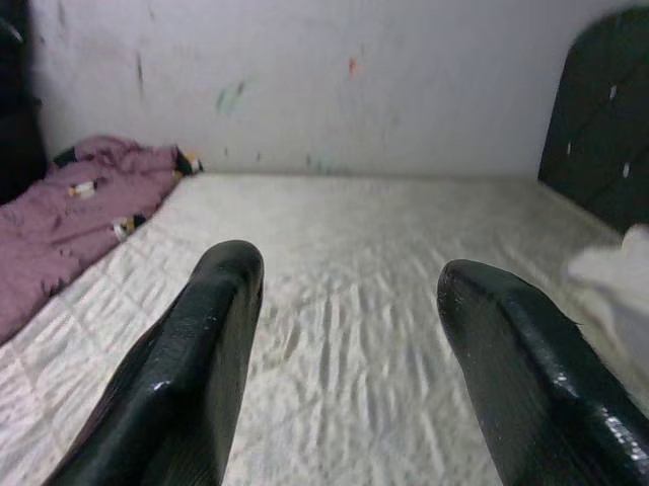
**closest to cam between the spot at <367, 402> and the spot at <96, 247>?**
spot at <367, 402>

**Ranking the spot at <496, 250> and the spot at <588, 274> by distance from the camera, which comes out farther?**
spot at <496, 250>

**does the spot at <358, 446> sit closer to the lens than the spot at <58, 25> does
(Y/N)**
Y

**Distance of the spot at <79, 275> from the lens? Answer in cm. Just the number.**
87.1

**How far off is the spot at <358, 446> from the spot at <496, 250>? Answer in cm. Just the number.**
65.9

